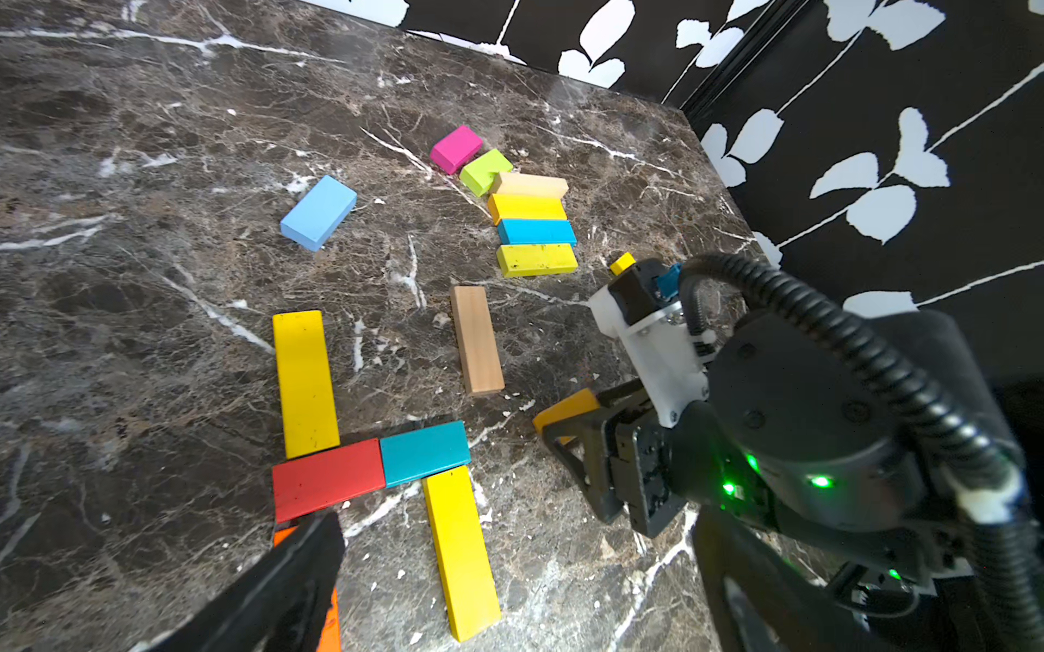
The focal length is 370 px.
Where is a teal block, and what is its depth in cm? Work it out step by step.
Position in the image: (418, 453)
Opposite edges: (383, 463), (467, 442)
Size in pixels = sqrt((467 - 383)^2 + (463 - 442)^2) = 87 px
True size ≈ 5.8 cm
Depth = focal length * true size / size in pixels = 370 * 5.8 / 87 = 24.7 cm
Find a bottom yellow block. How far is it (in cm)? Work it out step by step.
Position in the image: (469, 589)
Opposite edges: (438, 559), (485, 549)
Size in pixels = sqrt((485 - 438)^2 + (559 - 549)^2) = 48 px
True size ≈ 3.1 cm
Depth = focal length * true size / size in pixels = 370 * 3.1 / 48 = 23.9 cm
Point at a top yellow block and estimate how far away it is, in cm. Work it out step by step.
Position in the image: (310, 433)
Opposite edges: (293, 312), (313, 452)
Size in pixels = sqrt((313 - 293)^2 + (452 - 312)^2) = 141 px
True size ≈ 9.0 cm
Depth = focal length * true size / size in pixels = 370 * 9.0 / 141 = 23.6 cm
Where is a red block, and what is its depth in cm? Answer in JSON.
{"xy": [317, 481], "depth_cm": 22.0}
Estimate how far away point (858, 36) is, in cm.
57.1
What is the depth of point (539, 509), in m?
0.287
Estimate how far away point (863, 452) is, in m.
0.103
